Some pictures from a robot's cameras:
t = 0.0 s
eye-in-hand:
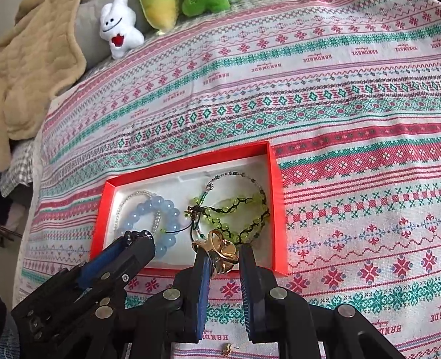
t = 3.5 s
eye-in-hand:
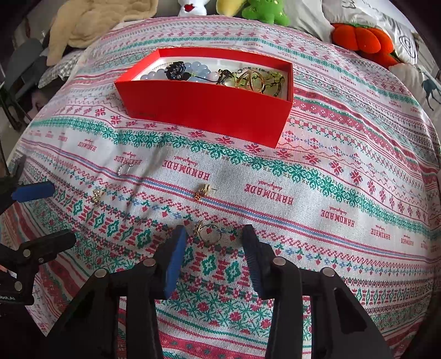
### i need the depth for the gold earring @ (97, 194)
14.0 cm

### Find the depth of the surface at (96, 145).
15.9 cm

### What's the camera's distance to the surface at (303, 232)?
12.1 cm

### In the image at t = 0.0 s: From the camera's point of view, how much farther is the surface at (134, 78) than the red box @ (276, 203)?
22.8 cm

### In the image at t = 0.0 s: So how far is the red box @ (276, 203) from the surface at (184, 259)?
8.6 cm

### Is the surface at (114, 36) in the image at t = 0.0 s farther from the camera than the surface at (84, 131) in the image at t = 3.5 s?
Yes

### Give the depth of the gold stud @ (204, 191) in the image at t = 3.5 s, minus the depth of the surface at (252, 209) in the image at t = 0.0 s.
-2.3 cm

